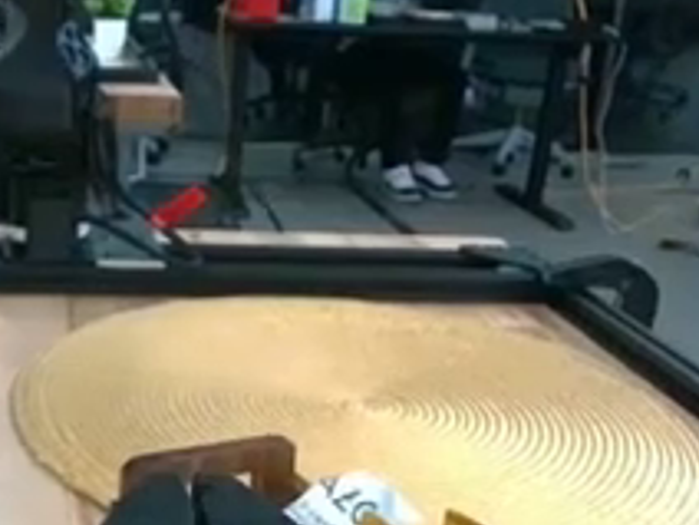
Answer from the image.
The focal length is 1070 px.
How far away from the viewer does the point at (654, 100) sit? I'd say 4.60 meters.
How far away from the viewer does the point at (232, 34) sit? I'd say 3.80 meters.
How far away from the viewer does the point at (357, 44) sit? I'd say 4.01 meters.
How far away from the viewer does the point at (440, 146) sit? I'd say 4.23 meters.
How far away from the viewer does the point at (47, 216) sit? I'd say 0.72 meters.
